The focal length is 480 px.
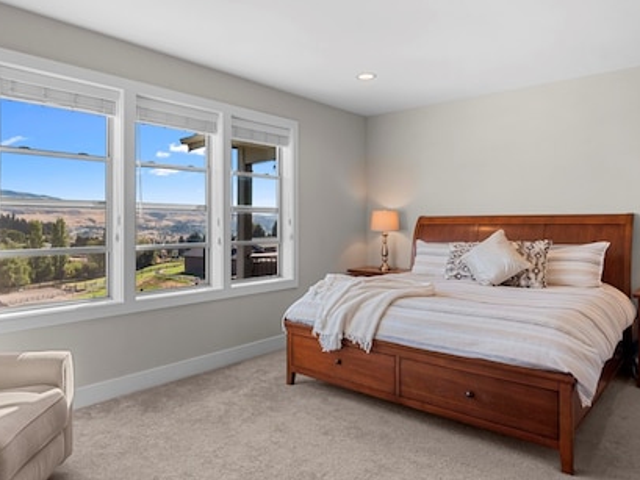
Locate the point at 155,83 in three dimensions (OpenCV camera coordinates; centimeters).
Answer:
(-126, -120, 350)

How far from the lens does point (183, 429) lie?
285cm

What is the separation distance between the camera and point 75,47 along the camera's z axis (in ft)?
9.87

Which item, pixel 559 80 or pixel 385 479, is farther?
pixel 559 80

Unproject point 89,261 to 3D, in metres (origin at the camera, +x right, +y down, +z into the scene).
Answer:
(-1.65, 0.15, 3.30)

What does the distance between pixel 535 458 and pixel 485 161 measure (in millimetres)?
3102

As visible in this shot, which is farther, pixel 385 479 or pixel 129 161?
pixel 129 161

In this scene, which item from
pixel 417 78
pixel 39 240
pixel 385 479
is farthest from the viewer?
pixel 417 78

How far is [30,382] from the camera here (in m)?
2.21

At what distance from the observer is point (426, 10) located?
9.67ft

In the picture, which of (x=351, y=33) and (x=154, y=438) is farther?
(x=351, y=33)

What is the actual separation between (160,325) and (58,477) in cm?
143

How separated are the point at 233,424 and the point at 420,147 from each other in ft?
12.0

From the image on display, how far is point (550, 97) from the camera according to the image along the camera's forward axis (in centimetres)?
461

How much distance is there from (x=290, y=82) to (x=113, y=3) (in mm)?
1927

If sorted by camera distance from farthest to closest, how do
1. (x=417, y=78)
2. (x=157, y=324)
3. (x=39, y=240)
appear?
(x=417, y=78)
(x=157, y=324)
(x=39, y=240)

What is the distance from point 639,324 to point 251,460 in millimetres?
3086

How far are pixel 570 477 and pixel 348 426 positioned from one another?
1.15 meters

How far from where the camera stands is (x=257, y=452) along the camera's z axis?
8.59ft

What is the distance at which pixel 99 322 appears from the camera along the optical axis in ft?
10.6

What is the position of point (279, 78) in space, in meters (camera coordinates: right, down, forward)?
(-0.38, -1.47, 4.25)

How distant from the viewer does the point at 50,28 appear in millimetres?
2879

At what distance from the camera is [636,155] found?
425 cm
